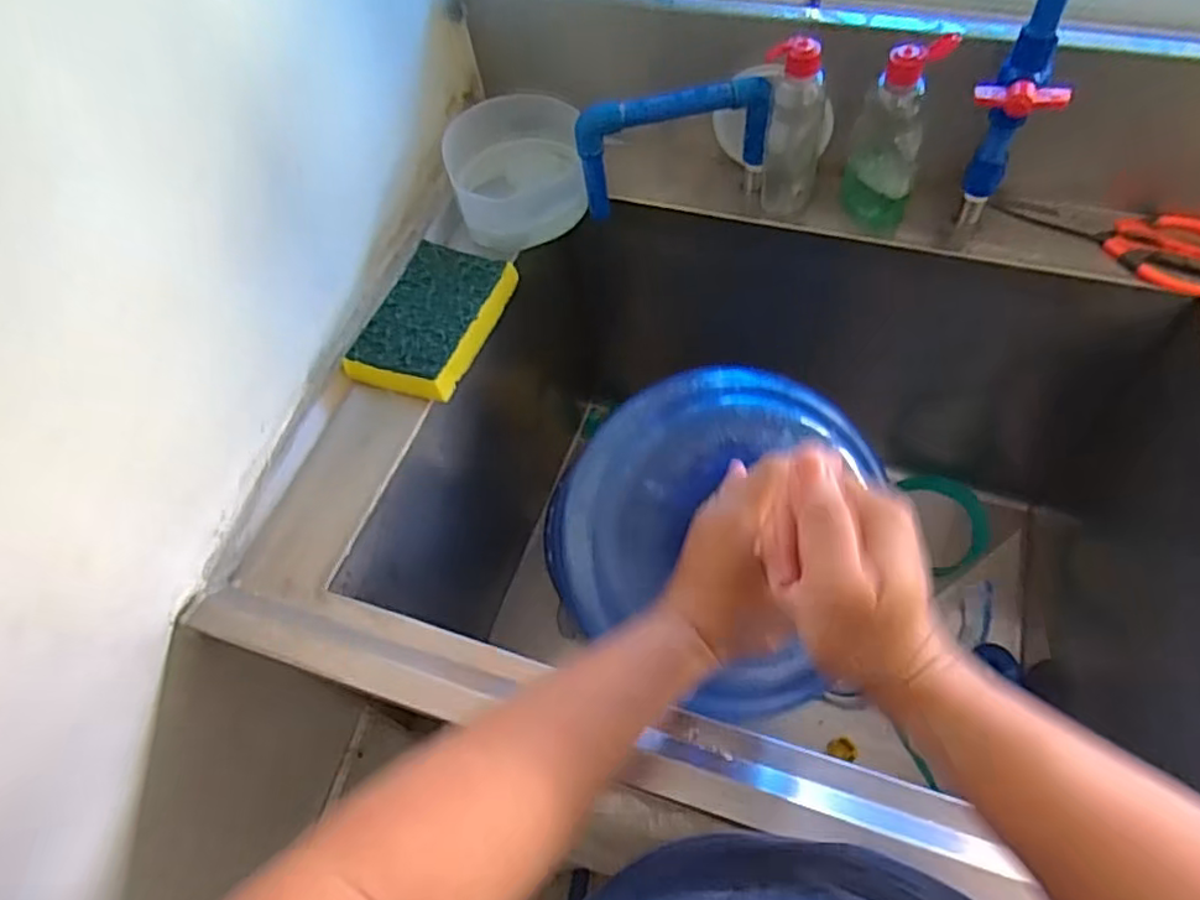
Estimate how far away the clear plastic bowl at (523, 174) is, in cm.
71.8
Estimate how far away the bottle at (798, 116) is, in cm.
65.3
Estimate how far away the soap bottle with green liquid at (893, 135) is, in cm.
63.8
